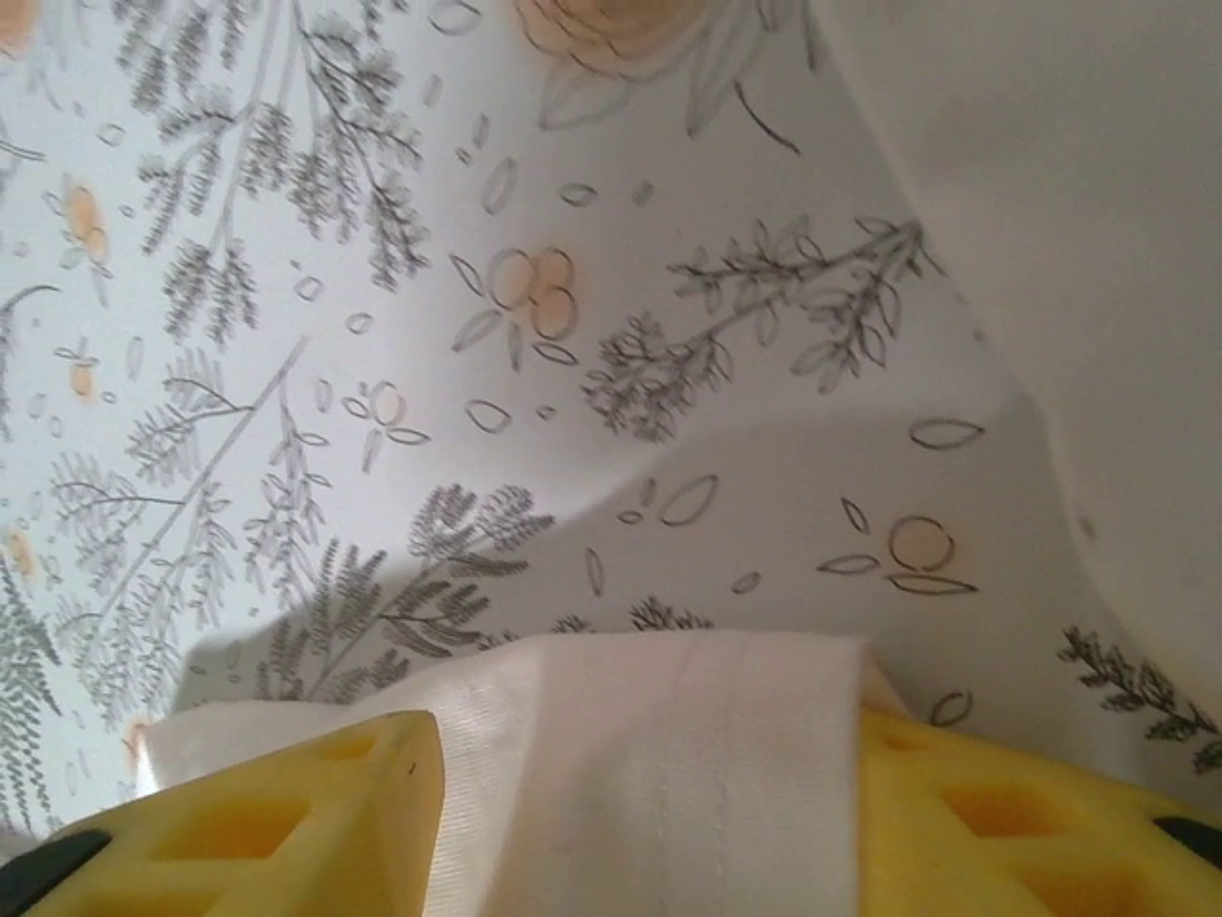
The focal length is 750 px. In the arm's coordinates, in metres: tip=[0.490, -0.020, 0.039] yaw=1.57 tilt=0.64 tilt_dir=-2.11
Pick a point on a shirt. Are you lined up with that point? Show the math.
Shirt: at (650, 747)
Going straight down, the gripper lands at: (642, 728)
Error right in the image ≈ 0.001 m
Error up in the image ≈ -0.002 m
Image right, in the arm's axes = (cos(yaw), sin(yaw)) = (cos(1.57), sin(1.57)) = (0.001, 1.000)
Image up, in the arm's axes = (-sin(yaw), cos(yaw)) = (-1.000, 0.001)
Move = error right × image right + error up × image up = 0.001 × (0.001, 1.000) + (-0.002) × (-1.000, 0.001) = (0.002, 0.001) m
Target = tip + move = (0.490, -0.020) + (0.002, 0.001) = (0.492, -0.019) m
Distance to move = √(0.002² + 0.001²) = 0.002 m
Lined up (within 0.02 m)? 0.002 < 0.02, so yes
